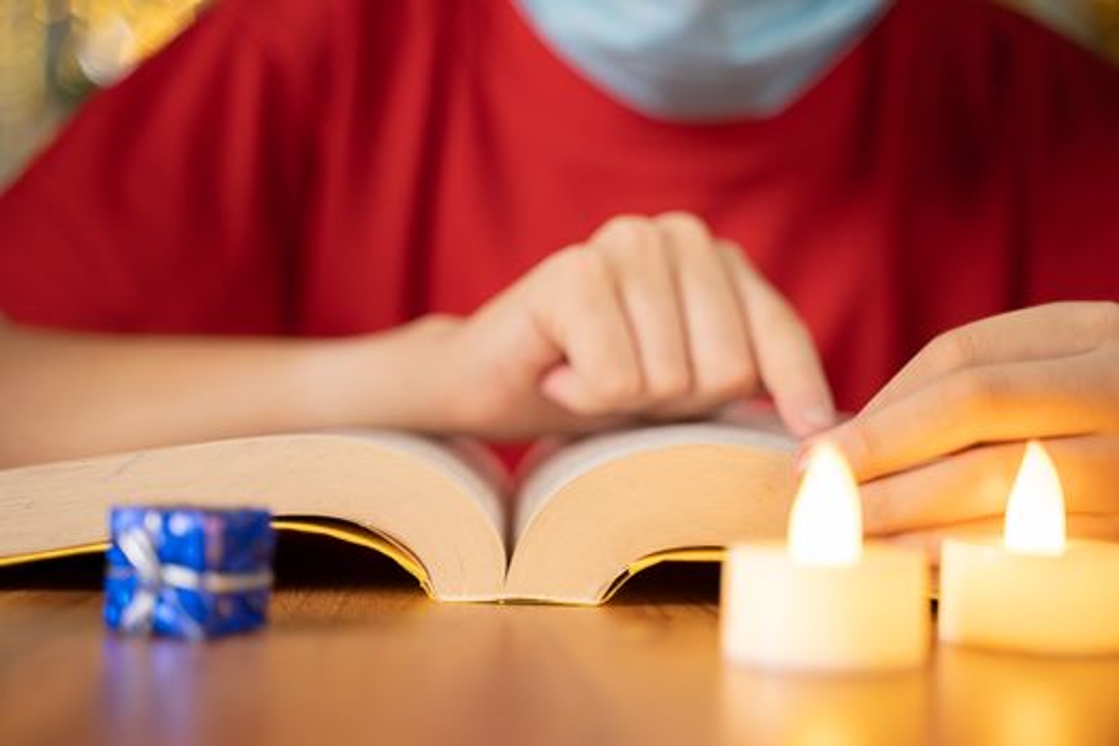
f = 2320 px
**Width across the white candle at pixel [825, 589], please. I need it in mm. A rough figure will do. Spell it out.**
thirty-eight millimetres

**Tell me the distance from the viewpoint to the white candle at pixel [825, 589]. I need it in mm. A rough figure will do. Spell it out.**
four hundred twenty-two millimetres

**Is the blue gift box at pixel [188, 570]'s width bigger than 70 millimetres?**
no

